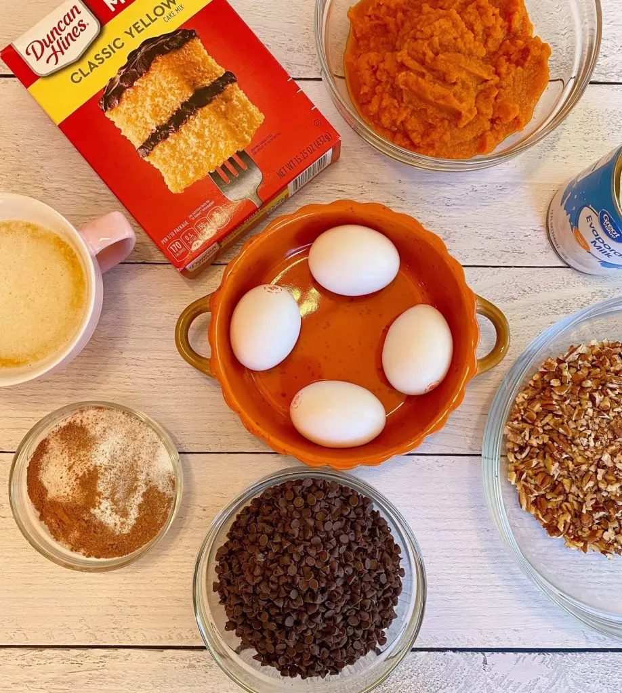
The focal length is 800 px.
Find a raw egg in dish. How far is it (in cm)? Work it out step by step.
Location: (337, 413)
Endpoints: (289, 407), (386, 420)
Apparent size = √((386 − 289)² + (420 − 407)²) = 98 px
Physical size ≈ 5.8 cm
Depth = focal length × physical size / apparent size = 800 × 5.8 / 98 = 47.3 cm
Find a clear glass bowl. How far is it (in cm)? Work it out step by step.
Location: (30, 513)
Endpoints: (14, 516), (179, 459)
Apparent size = √((179 − 14)² + (516 − 459)²) = 175 px
Physical size ≈ 11.0 cm
Depth = focal length × physical size / apparent size = 800 × 11.0 / 175 = 50.3 cm
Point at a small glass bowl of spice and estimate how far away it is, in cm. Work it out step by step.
Location: (95, 485)
Endpoints: (17, 525), (174, 446)
Apparent size = √((174 − 17)² + (525 − 446)²) = 176 px
Physical size ≈ 11.0 cm
Depth = focal length × physical size / apparent size = 800 × 11.0 / 176 = 50.0 cm
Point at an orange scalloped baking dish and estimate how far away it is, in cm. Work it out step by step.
Location: (342, 333)
Endpoints: (178, 342), (506, 322)
Apparent size = √((506 − 178)² + (342 − 322)²) = 329 px
Physical size ≈ 20.6 cm
Depth = focal length × physical size / apparent size = 800 × 20.6 / 329 = 50.1 cm
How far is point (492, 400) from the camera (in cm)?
52.3
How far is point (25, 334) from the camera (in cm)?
47.6
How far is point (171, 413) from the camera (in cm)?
52.0
